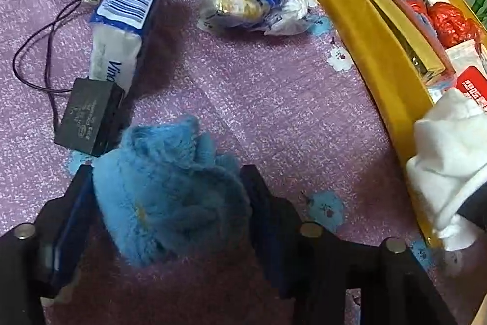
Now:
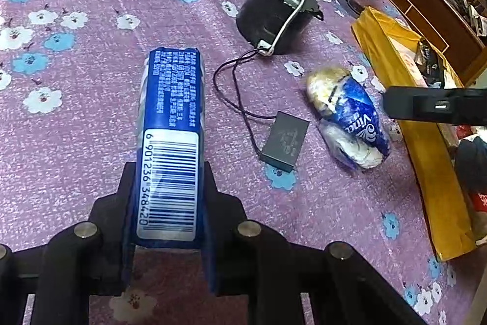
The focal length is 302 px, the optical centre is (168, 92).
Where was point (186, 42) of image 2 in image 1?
[2, 22]
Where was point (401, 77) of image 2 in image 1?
out of view
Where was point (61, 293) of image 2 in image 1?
on the gripper
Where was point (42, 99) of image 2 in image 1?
out of view
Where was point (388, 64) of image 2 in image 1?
out of view
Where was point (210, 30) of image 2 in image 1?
out of view
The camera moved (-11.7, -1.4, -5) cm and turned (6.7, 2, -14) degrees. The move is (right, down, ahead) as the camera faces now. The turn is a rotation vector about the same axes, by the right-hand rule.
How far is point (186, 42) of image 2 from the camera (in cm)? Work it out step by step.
Match in image 1: (2, 22)
Lens distortion: too large to triangulate
Depth by eye ≈ 22.6 cm
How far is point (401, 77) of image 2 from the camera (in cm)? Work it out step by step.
Match in image 1: out of view, so can't triangulate
Depth by eye ≈ 25.0 cm
